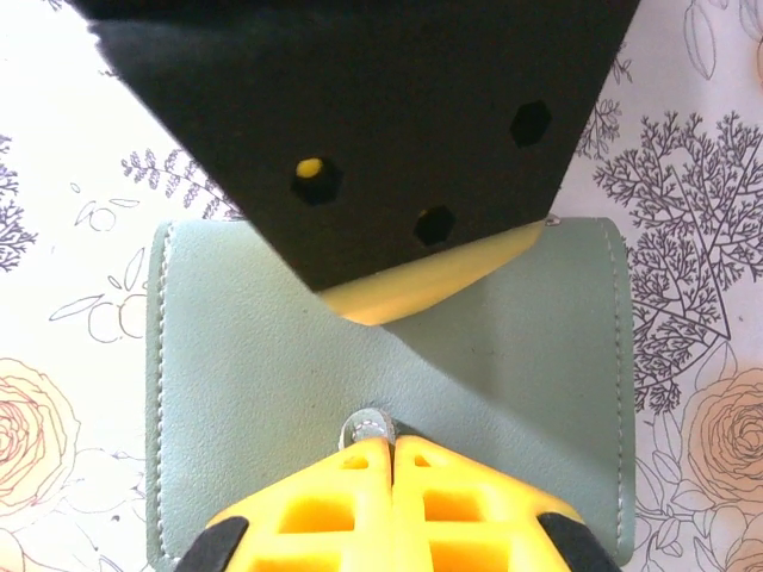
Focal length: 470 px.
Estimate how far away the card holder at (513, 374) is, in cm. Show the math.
Physical span ≈ 11.2 cm
Opposite edges: (146, 396), (631, 394)
Span in the image = √((631 - 146)² + (396 - 394)²) = 485 px
Depth = focal length · physical span / span in the image = 470 · 11.2 / 485 = 10.9 cm
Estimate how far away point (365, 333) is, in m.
0.104
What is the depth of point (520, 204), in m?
0.066
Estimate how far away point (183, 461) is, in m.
0.104
